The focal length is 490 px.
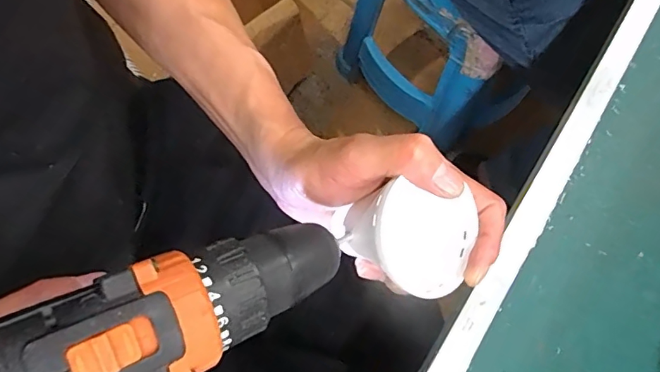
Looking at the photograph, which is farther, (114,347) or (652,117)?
(652,117)

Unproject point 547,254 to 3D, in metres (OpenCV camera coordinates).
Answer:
(0.149, 0.047, 0.330)

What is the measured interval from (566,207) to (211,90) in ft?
0.835

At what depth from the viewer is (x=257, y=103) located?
29.9 centimetres

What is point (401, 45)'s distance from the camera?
1273mm

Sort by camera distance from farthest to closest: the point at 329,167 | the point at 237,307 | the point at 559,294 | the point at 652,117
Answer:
1. the point at 652,117
2. the point at 559,294
3. the point at 329,167
4. the point at 237,307

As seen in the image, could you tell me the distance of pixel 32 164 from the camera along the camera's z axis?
300mm

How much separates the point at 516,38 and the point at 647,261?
13.90 inches

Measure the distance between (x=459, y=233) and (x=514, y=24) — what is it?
0.417 metres

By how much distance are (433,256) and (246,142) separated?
0.132 meters

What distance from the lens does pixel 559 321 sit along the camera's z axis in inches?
12.51

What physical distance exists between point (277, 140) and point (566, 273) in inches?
8.39

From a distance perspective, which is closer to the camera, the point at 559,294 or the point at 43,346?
the point at 43,346

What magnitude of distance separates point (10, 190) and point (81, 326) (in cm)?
15.0

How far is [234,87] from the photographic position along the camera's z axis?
0.308 meters

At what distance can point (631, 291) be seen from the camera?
32.4 centimetres

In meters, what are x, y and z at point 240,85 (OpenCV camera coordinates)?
(-0.054, -0.062, 0.306)

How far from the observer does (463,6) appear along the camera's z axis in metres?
0.634

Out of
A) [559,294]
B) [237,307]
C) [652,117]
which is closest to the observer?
[237,307]

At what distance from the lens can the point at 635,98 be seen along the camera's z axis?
35.9 centimetres

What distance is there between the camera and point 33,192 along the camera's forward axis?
31.0cm

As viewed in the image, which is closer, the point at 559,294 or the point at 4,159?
the point at 4,159

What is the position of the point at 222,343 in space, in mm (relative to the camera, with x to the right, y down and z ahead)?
(-45, 66, 215)
